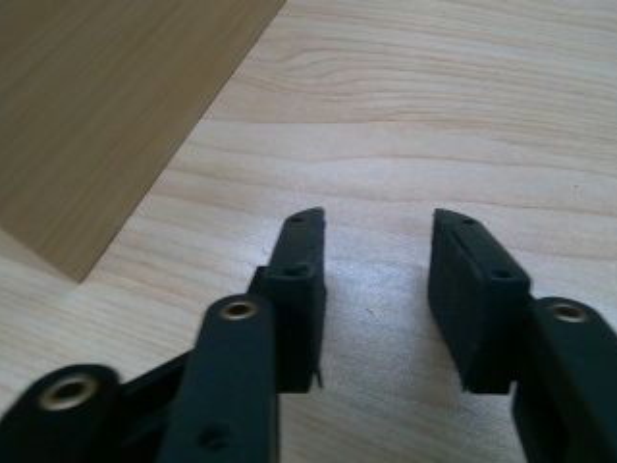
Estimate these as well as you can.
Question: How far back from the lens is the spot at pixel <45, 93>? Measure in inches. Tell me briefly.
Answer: 3.7 in.

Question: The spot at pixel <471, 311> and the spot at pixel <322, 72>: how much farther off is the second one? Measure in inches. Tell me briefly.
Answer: About 3.3 in.

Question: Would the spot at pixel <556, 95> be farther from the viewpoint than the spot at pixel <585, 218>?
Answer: yes

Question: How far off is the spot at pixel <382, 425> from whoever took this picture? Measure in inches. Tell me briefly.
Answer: Somewhere near 3.7 in.

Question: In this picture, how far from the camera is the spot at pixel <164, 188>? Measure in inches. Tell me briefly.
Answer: About 5.3 in.

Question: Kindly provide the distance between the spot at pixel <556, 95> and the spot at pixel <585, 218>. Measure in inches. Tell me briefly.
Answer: approx 2.0 in

